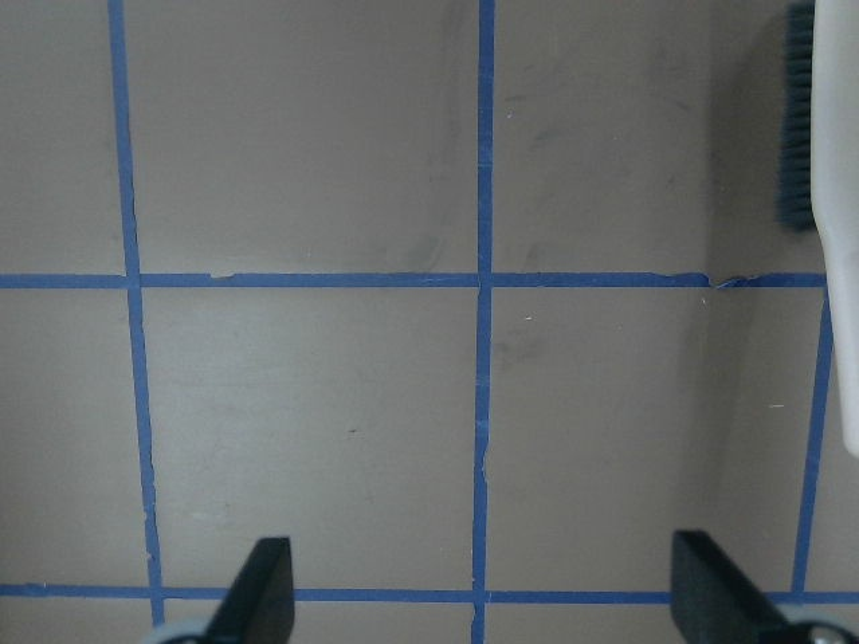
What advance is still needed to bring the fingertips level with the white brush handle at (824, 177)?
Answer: Only counting the approach direction, the white brush handle at (824, 177) is forward of the fingertip plane by 216mm.
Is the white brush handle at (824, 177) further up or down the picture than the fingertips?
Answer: In the picture, the white brush handle at (824, 177) appears further up.
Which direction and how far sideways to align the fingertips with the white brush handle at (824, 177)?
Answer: The horizontal offset in the image from the tool tip to the white brush handle at (824, 177) is 219mm right.
